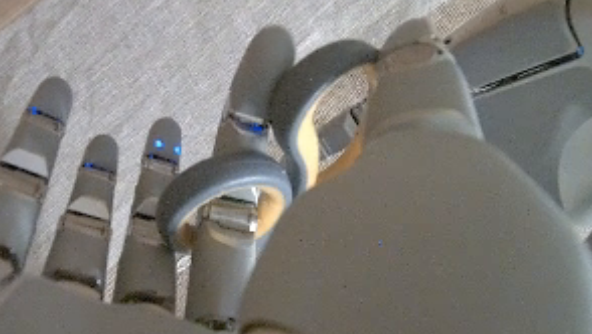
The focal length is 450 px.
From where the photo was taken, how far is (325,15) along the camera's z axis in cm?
51.0

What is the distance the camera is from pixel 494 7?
193 mm

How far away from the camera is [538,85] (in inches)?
7.30

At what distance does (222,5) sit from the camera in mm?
486

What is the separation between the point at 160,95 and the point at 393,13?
0.266m

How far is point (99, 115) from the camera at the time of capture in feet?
1.543

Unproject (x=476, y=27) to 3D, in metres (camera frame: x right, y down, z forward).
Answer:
(0.069, -0.050, 0.196)

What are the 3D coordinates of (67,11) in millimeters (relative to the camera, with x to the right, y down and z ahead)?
(-243, -153, 450)

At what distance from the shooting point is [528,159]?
0.200 metres

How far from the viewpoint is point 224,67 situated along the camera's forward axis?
49.6cm

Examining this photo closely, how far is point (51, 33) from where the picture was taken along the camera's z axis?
449 mm

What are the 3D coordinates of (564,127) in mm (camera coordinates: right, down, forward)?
(96, -12, 186)

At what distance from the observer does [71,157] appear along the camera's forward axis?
0.467 meters
